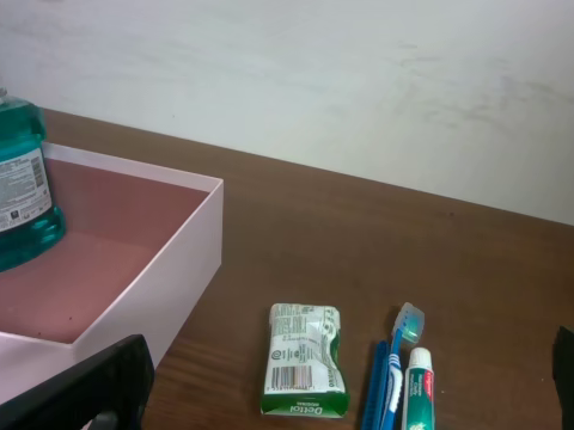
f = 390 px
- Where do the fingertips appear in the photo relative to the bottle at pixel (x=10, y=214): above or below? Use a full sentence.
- The fingertips appear below the bottle at pixel (x=10, y=214) in the photo.
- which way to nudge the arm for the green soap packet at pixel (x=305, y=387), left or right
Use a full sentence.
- Relative to my fingers, the green soap packet at pixel (x=305, y=387) is on my left.
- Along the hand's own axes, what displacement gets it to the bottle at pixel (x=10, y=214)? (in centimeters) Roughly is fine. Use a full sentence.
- The gripper should go 26 cm left, 6 cm down and 21 cm forward.
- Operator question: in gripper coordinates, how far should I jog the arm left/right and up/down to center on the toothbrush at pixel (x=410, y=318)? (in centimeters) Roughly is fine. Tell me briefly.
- Go 6 cm right and 16 cm down.
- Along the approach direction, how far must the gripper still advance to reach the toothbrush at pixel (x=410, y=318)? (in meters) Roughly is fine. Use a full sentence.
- In the gripper's forward direction, the gap from the tips to the toothbrush at pixel (x=410, y=318) measures 0.20 m.
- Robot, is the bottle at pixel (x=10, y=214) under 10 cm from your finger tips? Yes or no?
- no
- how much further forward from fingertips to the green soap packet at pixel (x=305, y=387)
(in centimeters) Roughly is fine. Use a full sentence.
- Moving straight along its axis, the tool tip reaches the level of the green soap packet at pixel (x=305, y=387) after 10 cm.
